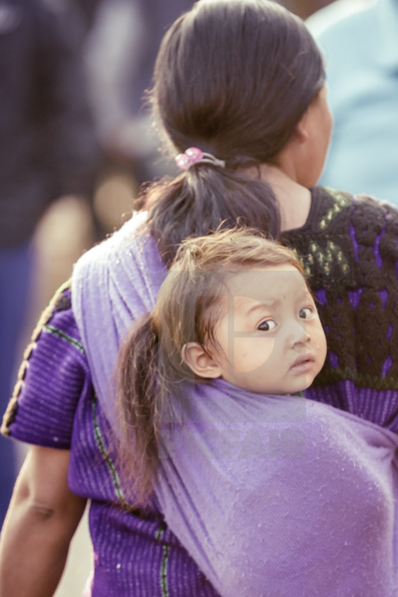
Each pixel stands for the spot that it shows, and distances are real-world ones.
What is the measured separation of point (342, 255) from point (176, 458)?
1.32ft

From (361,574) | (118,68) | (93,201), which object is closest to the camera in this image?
(361,574)

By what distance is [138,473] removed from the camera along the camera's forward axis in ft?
10.1

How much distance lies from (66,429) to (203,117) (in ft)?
1.65

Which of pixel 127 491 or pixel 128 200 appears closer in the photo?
pixel 127 491

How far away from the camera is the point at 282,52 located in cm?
314

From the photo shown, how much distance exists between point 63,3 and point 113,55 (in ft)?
8.99

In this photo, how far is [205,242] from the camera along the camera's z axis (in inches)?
115

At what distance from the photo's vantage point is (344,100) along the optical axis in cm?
520

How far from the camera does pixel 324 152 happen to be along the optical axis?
3.35m

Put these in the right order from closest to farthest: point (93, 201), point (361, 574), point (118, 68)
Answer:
point (361, 574)
point (118, 68)
point (93, 201)

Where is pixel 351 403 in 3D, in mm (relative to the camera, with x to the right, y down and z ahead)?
(218, 150, 3185)

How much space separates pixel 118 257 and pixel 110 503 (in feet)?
1.21

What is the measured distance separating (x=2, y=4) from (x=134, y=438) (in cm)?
472

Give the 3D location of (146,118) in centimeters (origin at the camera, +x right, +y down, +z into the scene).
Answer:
(-26, -88, 1086)

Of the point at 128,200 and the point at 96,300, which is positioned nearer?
the point at 96,300

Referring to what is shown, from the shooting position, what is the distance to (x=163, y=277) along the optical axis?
308 cm

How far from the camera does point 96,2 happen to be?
17.5 metres

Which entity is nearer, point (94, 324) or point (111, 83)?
point (94, 324)

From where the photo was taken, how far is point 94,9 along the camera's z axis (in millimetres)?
17507

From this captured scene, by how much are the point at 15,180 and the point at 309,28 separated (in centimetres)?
440

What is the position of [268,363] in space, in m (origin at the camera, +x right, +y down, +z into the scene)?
(0.09, 0.08, 2.89)

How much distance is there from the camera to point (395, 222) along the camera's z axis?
332cm
